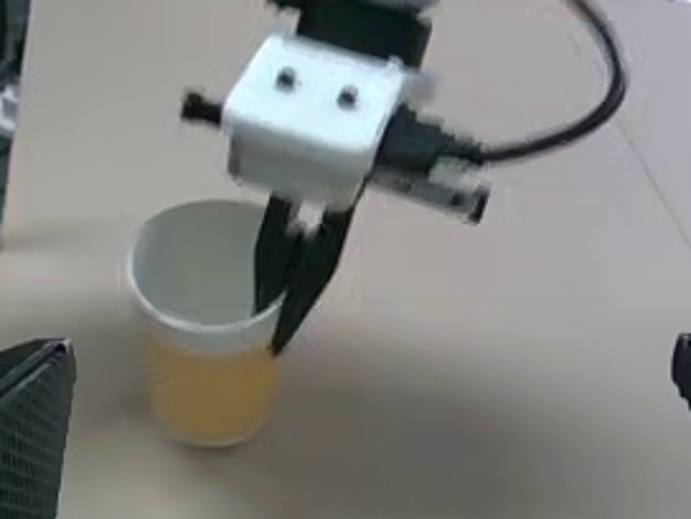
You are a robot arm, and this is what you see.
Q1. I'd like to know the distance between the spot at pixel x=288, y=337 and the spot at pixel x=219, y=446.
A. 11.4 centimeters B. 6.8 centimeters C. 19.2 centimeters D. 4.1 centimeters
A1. B

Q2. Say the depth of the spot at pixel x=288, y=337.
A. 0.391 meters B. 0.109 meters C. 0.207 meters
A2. A

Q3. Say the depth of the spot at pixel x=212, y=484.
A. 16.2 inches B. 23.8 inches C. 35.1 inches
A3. A

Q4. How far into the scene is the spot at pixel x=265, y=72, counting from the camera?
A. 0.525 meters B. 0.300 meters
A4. B

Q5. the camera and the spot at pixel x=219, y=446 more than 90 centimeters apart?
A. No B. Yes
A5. A

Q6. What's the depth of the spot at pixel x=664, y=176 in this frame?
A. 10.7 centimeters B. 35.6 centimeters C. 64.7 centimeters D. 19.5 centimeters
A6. C

